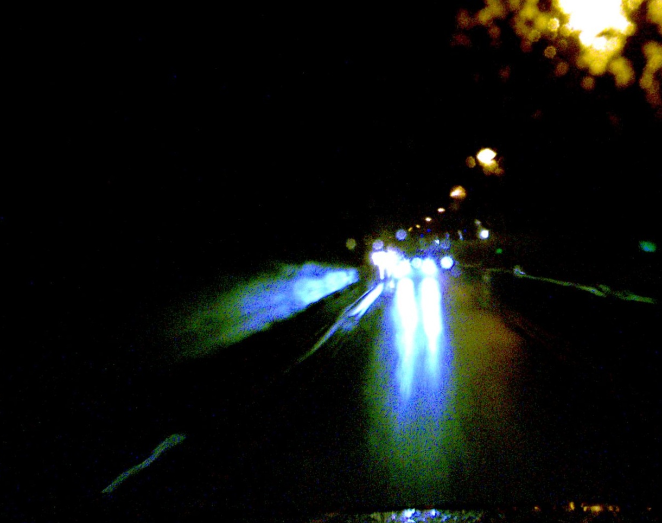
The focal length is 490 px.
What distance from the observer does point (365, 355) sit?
8136 millimetres

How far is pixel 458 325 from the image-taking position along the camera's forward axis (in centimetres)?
1067

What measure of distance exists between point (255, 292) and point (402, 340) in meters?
2.89

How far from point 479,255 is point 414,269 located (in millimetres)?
21732

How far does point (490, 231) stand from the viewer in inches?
1668

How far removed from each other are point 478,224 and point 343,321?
126 ft

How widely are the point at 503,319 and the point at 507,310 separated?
169cm

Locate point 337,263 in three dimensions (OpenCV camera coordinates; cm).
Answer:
(26, 9, 1903)

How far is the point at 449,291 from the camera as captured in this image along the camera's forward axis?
63.2 feet

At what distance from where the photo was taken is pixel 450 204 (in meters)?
36.1

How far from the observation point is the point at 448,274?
31631mm

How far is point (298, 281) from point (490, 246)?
33.4m

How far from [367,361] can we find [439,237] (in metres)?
69.6

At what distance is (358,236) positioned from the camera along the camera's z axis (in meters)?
26.7

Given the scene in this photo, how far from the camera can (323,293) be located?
15.3 metres

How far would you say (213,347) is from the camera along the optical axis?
7.56 m

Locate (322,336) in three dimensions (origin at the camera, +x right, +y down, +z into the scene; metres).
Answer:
(-0.15, 1.41, 9.61)

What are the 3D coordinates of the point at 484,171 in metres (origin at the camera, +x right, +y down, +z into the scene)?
(6.57, -3.93, 20.66)
